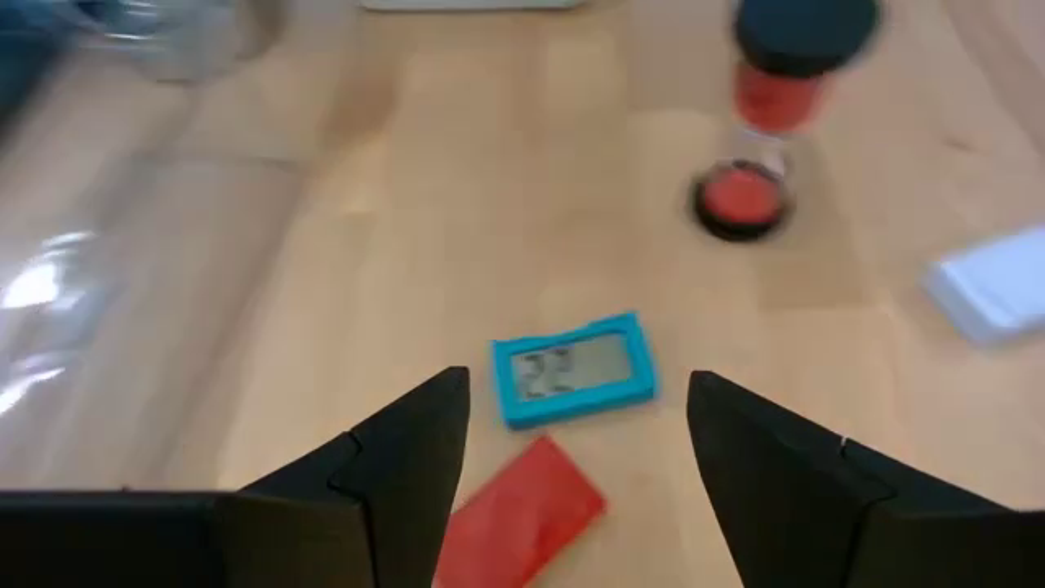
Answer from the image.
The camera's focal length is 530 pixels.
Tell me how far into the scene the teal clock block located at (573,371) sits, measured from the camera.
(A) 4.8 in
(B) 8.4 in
(B) 8.4 in
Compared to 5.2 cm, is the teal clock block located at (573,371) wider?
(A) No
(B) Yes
(A) No
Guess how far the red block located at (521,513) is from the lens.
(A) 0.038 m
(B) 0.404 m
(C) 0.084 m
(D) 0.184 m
(D) 0.184 m
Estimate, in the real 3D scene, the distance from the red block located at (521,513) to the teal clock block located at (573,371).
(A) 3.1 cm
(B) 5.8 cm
(B) 5.8 cm
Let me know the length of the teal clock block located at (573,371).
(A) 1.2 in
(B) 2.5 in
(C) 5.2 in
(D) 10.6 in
(B) 2.5 in
